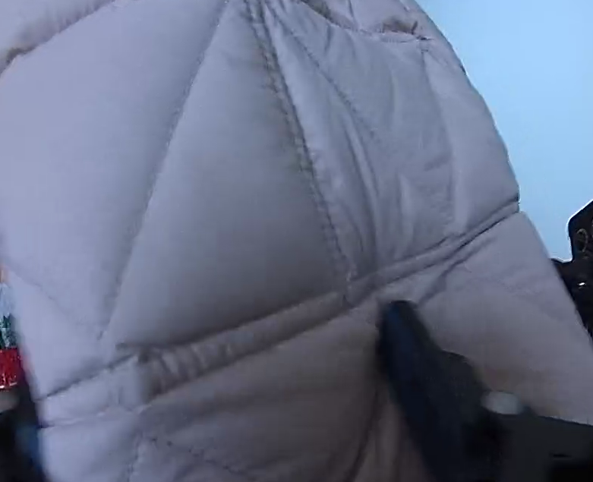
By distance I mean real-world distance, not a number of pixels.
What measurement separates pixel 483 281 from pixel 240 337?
0.259ft

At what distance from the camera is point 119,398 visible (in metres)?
0.081

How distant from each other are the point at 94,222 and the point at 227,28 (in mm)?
58

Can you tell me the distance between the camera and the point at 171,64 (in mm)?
101

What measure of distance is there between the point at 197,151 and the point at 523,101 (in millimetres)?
1493

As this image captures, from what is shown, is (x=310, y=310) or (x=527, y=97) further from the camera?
(x=527, y=97)

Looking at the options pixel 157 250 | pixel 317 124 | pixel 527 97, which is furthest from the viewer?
pixel 527 97

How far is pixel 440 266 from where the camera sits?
5.19 inches

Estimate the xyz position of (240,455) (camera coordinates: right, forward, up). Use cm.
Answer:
(-1.0, 8.8, -4.4)

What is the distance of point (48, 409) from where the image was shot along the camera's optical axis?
0.081 metres

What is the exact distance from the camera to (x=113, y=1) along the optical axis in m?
0.102

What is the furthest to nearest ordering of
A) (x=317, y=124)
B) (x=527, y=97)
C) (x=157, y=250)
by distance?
(x=527, y=97) > (x=317, y=124) > (x=157, y=250)

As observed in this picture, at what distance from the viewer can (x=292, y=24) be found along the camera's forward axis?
0.124 metres

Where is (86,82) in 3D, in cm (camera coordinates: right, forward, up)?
(-4.9, 9.7, 3.6)

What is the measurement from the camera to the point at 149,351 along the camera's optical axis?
8.6cm

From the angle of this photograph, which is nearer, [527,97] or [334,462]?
[334,462]

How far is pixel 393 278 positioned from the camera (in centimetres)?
12.3

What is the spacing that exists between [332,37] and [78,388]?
119 millimetres

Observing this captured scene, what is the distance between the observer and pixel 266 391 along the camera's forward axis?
0.095m

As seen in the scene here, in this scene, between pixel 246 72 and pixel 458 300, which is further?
pixel 458 300

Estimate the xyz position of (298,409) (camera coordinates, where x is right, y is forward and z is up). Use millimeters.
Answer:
(1, 98, -37)

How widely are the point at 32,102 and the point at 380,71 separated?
0.104m

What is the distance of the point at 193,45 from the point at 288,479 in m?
0.102
